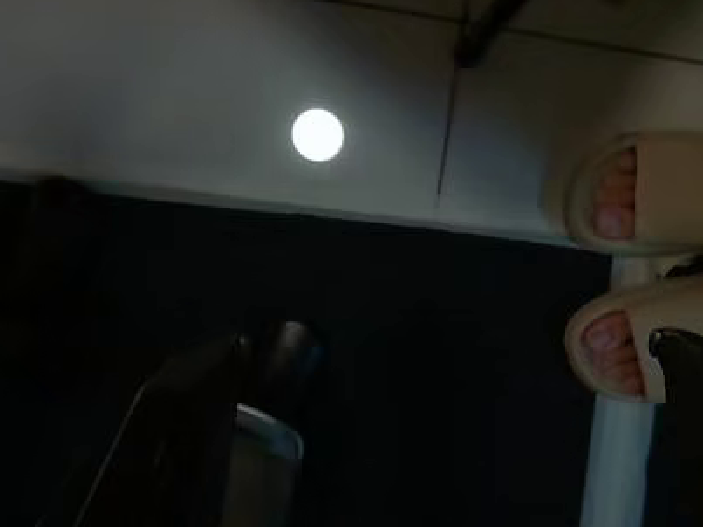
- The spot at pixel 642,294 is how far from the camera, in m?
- 0.588 meters
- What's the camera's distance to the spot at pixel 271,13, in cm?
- 62.6 centimeters
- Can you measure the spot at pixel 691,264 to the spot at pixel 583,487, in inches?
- 8.6 inches
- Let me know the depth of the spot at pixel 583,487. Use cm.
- 61.6 centimeters
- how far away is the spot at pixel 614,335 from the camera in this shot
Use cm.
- 58.4 centimeters
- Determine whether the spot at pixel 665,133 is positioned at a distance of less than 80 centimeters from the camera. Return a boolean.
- True
